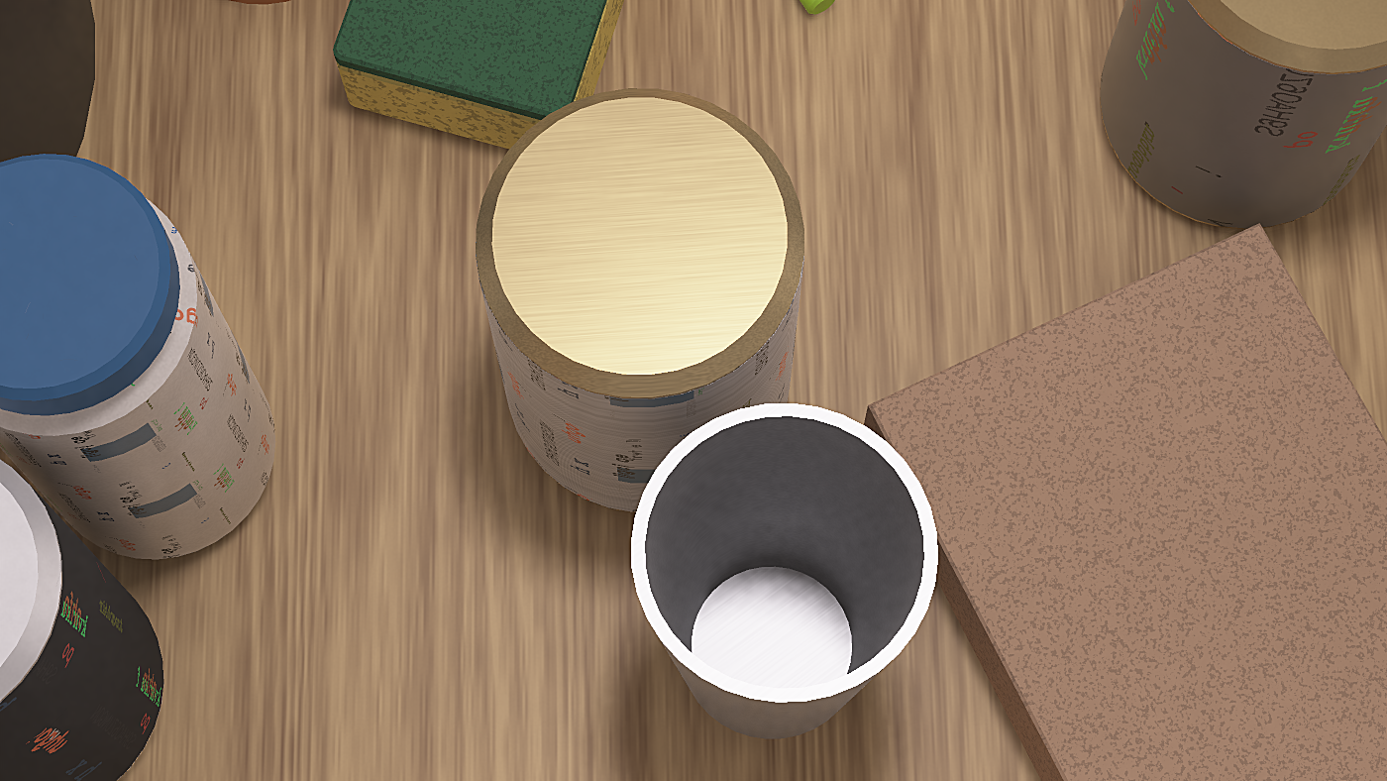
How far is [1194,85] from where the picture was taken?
64.4cm

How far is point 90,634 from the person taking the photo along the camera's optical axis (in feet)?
1.94

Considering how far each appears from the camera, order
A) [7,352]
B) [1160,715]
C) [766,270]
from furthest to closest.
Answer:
1. [1160,715]
2. [766,270]
3. [7,352]

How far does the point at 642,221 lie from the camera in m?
0.60

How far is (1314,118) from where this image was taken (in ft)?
2.09

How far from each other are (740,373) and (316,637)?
0.496ft

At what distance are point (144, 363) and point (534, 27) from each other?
17.3 cm

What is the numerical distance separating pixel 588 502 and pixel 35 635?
6.85 inches

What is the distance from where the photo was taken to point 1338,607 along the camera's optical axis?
654 millimetres

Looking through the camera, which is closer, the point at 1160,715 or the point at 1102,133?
the point at 1160,715

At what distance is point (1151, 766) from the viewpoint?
642mm

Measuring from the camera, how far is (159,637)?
2.232ft

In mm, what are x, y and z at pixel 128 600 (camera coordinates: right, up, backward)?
(-137, -51, -648)

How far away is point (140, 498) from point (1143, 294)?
10.01 inches

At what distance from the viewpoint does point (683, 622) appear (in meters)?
0.66

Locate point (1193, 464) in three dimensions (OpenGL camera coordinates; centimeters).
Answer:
(12.4, -1.8, -66.5)

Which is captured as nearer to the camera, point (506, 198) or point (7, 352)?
point (7, 352)

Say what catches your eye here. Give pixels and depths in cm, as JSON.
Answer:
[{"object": "cup", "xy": [783, 563], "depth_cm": 67.9}, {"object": "jar", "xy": [121, 367], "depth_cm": 55.7}]
